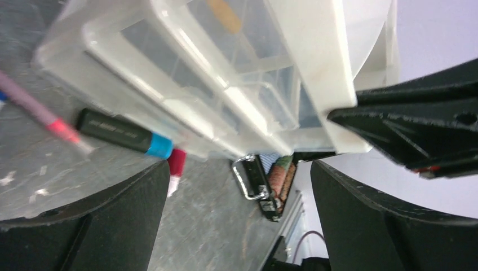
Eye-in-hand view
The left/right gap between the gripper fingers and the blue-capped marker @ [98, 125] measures 13.2 cm left.
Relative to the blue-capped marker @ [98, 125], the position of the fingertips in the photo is lower.
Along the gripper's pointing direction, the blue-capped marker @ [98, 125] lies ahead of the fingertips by 7.2 cm.
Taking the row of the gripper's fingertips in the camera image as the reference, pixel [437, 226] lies below it.
